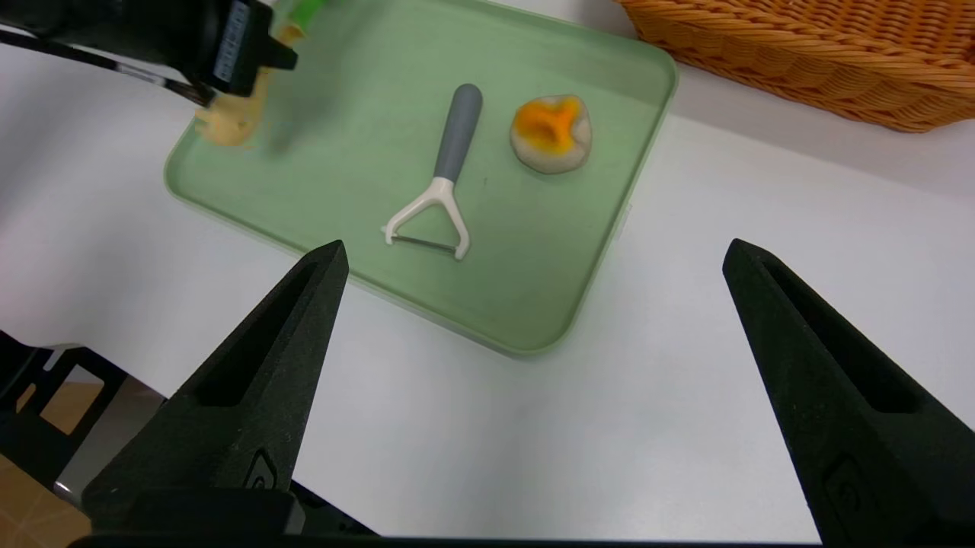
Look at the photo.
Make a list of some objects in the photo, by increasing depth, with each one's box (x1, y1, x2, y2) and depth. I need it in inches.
1. brown wicker basket: [615, 0, 975, 132]; 10.8 in
2. white orange round object: [510, 95, 592, 174]; 13.7 in
3. gray vegetable peeler: [383, 84, 483, 260]; 15.3 in
4. green tray: [165, 0, 677, 355]; 16.6 in

